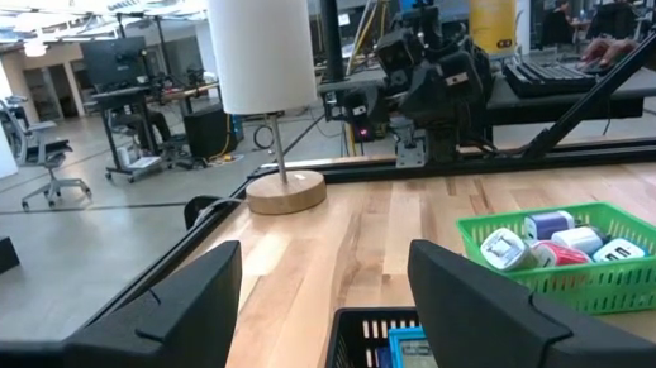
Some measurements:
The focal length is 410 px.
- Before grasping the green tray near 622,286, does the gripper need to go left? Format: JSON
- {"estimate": false}
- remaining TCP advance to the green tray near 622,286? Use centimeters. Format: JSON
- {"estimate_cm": 17.8}
